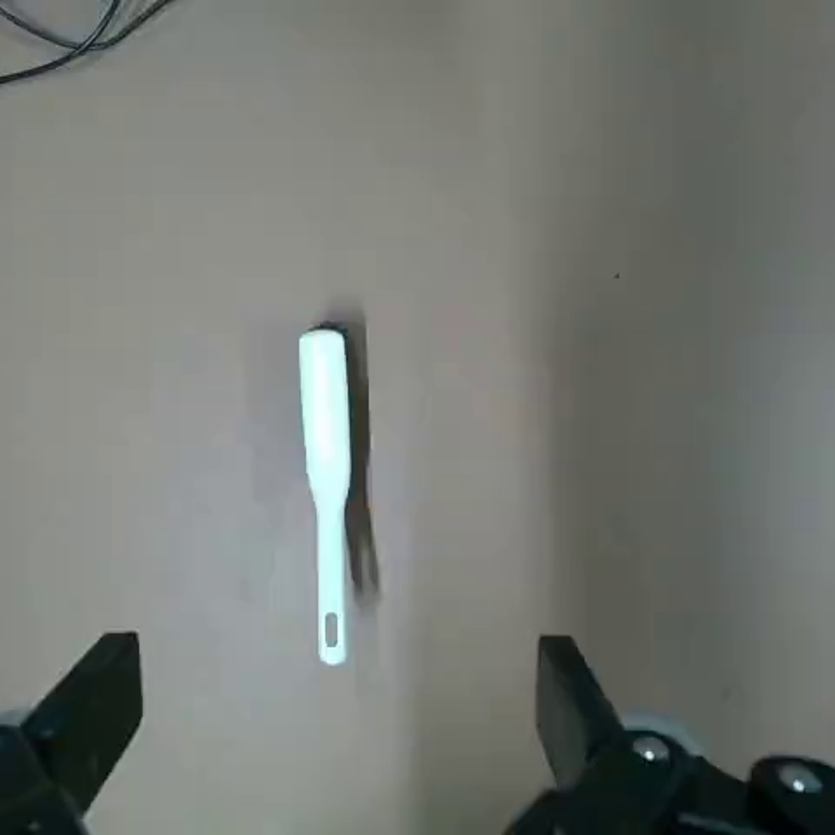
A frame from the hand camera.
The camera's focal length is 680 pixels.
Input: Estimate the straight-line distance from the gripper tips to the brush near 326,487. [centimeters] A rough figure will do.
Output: That's about 41 cm.
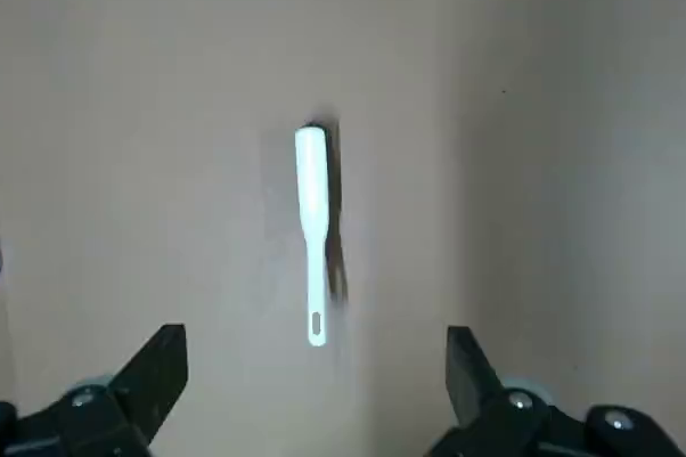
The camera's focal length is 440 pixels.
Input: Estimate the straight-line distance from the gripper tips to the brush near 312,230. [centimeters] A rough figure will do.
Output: That's about 41 cm.
